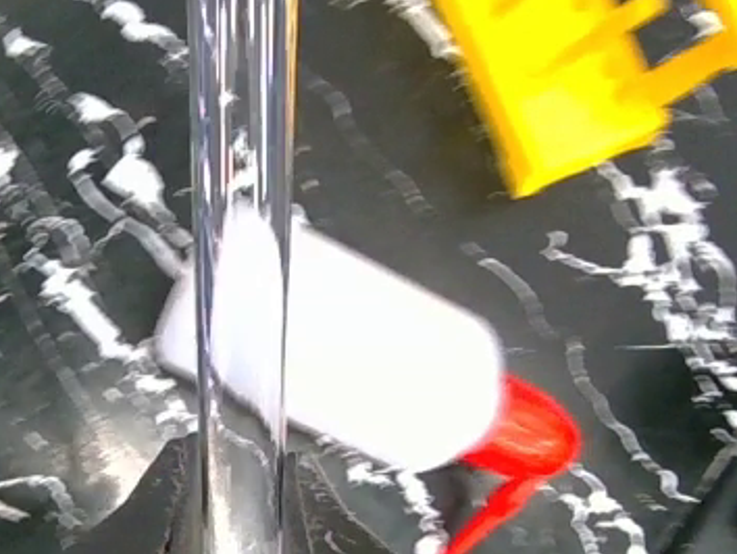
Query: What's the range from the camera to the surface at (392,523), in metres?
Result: 0.299 metres
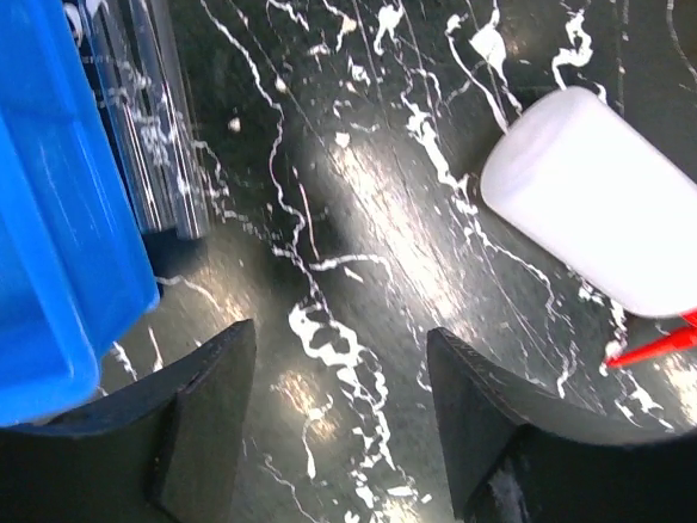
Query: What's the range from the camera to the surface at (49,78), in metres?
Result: 0.172 metres
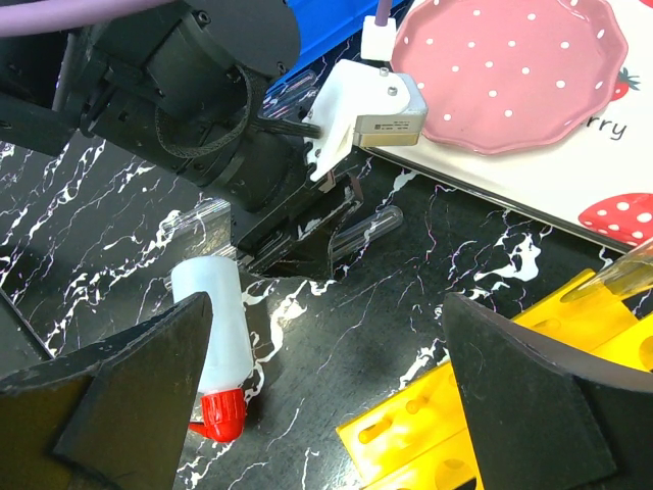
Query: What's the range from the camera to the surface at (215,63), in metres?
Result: 0.158 metres
